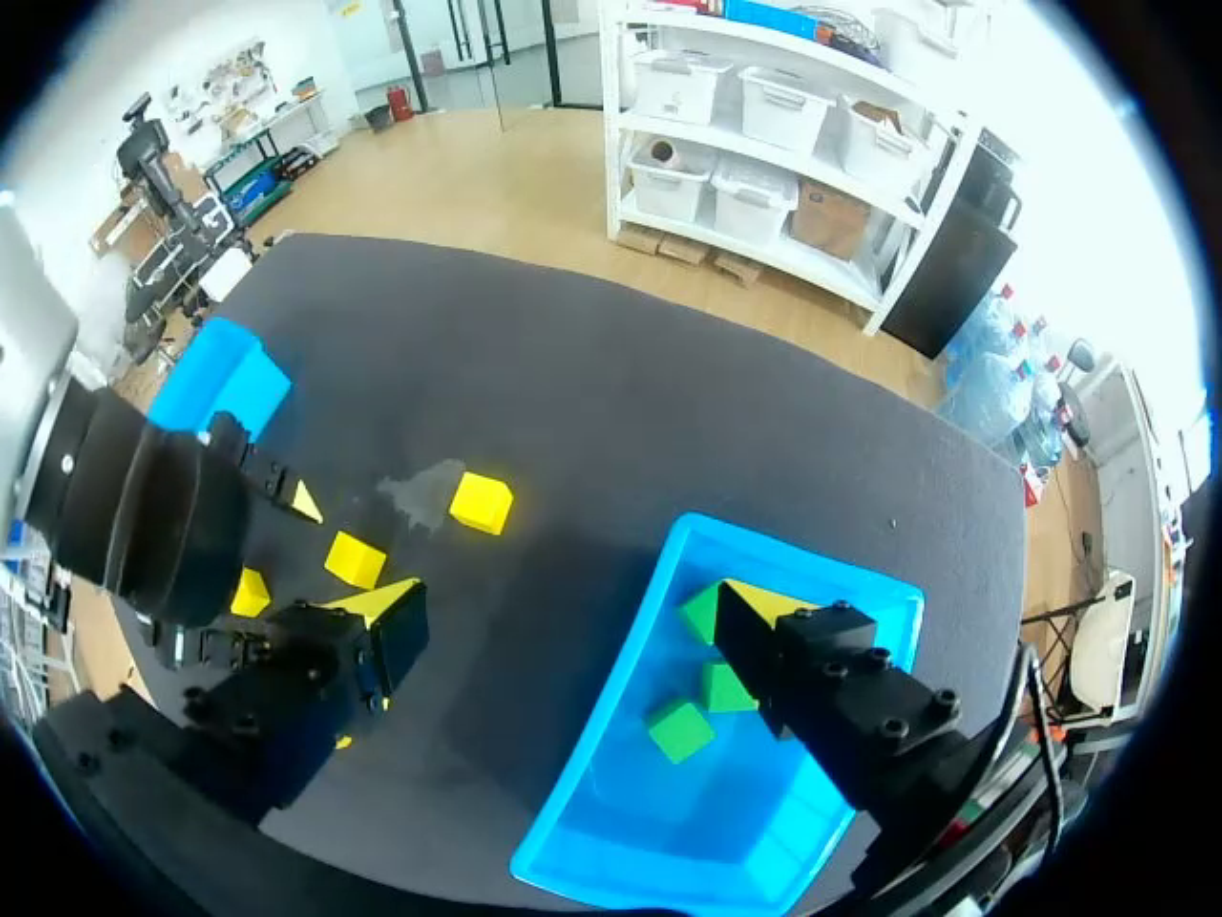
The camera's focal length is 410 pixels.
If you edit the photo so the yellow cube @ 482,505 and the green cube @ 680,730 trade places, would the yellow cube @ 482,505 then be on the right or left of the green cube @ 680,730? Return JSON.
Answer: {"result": "right"}
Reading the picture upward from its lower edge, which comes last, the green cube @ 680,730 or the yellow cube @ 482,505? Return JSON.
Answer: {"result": "the yellow cube"}
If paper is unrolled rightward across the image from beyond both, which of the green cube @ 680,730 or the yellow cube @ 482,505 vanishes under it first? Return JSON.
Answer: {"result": "the yellow cube"}
